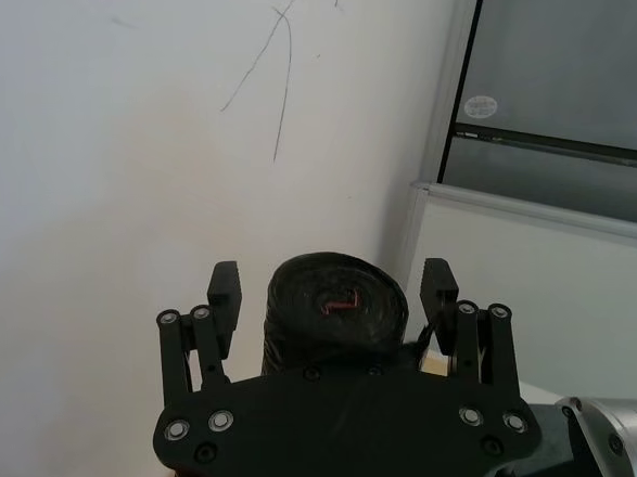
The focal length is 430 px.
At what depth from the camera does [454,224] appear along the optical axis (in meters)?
1.074

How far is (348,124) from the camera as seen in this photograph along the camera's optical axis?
541 mm

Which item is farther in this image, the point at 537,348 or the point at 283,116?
the point at 537,348

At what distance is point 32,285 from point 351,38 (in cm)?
40.7

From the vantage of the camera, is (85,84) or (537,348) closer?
(85,84)

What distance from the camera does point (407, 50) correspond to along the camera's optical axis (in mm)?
691

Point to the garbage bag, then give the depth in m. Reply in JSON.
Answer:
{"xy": [336, 313], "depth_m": 0.154}

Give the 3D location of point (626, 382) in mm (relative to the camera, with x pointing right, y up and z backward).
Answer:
(721, -337, -988)

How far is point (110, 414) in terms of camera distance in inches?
10.33

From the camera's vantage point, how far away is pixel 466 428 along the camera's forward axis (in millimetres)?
110

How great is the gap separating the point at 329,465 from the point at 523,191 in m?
1.254

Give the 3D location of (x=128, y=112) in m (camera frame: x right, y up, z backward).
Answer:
(-0.100, 0.067, -0.224)

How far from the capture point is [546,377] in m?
1.058

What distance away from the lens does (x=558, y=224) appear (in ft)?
3.217

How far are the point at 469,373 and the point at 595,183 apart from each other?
122.0 cm

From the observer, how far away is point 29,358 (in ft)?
0.656

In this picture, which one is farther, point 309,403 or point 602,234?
point 602,234

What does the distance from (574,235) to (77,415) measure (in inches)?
40.69
